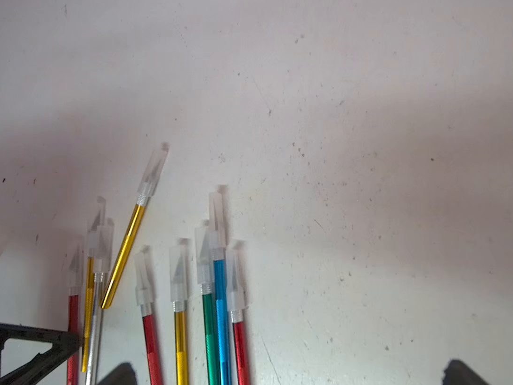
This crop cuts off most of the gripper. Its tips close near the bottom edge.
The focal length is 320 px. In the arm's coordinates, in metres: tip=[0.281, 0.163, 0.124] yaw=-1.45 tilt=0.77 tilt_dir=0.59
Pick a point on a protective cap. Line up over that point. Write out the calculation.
Protective cap: pixel (155, 165)
Going straight down, the gripper lands at: (366, 324)
Offset right in the image ~ -0.185 m
Offset up in the image ~ 0.116 m
Image right, in the arm's axes = (cos(yaw), sin(yaw)) = (cos(-1.45), sin(-1.45)) = (0.121, -0.993)
Image up, in the arm's axes = (-sin(yaw), cos(yaw)) = (0.993, 0.121)
Move = offset right * image right + offset up * image up = -0.185 * (0.121, -0.993) + 0.116 * (0.993, 0.121) = (0.093, 0.198) m
Goal = tip + move = (0.281, 0.163) + (0.093, 0.198) = (0.374, 0.361) m
Distance to move = sqrt(0.093**2 + 0.198**2) = 0.219 m
Already lined up (within 0.02 m)? 0.219 >= 0.02, so no
